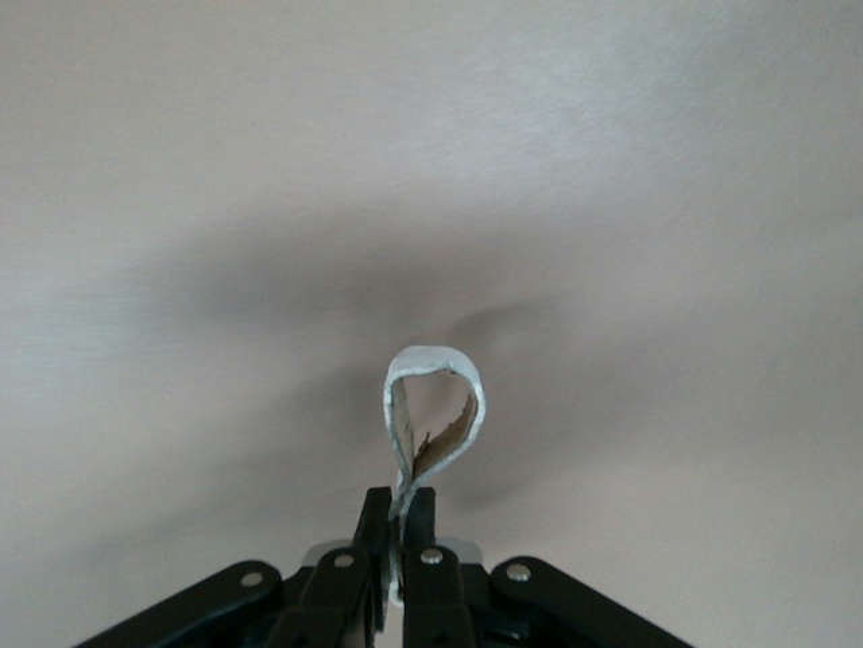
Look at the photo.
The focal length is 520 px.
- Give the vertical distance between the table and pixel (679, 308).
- About 0.0 cm
